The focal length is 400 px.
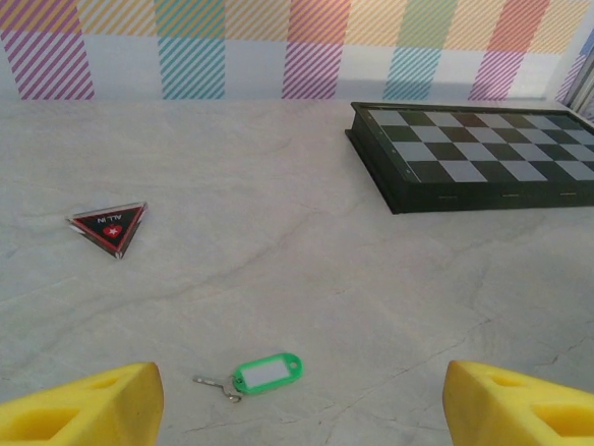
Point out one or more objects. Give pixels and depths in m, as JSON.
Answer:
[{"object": "checkerboard", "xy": [488, 155], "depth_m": 0.465}, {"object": "mint-green key", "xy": [268, 373], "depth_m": 0.267}]

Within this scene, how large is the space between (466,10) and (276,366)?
615mm

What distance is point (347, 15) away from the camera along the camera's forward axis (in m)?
0.571

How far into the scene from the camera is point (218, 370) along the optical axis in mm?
266

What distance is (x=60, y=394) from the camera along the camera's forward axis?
74 millimetres

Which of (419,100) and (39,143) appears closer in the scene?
(39,143)

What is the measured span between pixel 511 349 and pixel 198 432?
0.240 m

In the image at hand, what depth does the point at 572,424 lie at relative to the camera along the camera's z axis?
71mm

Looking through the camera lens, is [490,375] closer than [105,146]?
Yes

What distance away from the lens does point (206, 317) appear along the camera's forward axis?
0.976 ft

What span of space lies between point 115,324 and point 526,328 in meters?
0.324

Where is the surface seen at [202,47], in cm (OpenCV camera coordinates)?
(-12.7, -23.7, 54.3)

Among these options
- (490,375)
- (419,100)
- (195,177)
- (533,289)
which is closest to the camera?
(490,375)

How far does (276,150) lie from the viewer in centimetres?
49.1

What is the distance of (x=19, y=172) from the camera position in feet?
1.307

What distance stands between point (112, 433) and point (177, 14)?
0.547m

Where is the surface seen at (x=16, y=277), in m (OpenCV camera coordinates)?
(-0.214, 0.042, 0.302)

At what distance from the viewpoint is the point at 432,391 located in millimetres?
273
